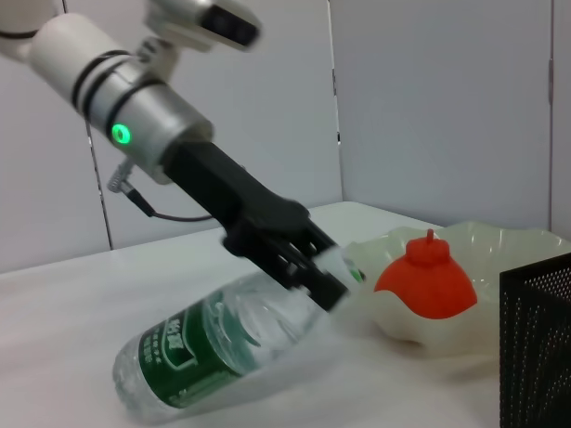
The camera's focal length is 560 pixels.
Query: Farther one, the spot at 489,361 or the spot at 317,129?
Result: The spot at 317,129
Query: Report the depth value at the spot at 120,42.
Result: 78cm
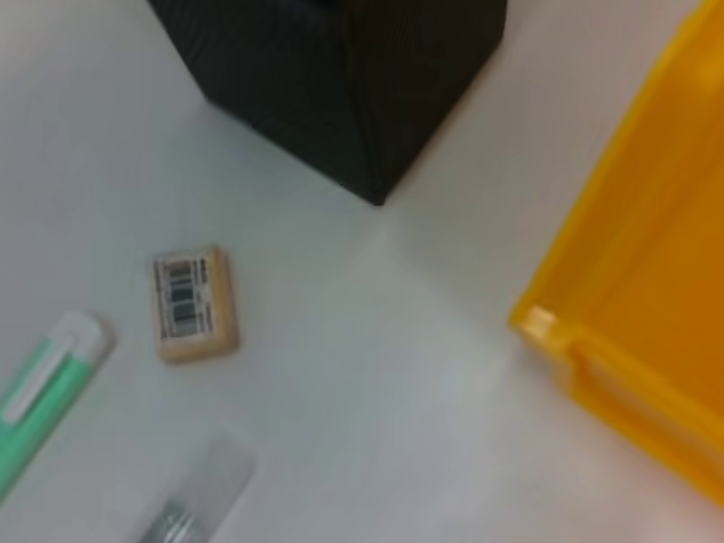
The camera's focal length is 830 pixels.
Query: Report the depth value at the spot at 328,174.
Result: 25cm
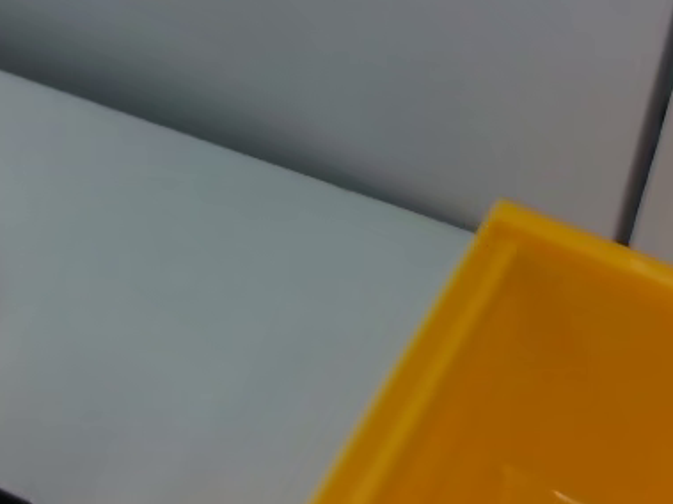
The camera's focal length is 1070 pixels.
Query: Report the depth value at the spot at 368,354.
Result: 41cm
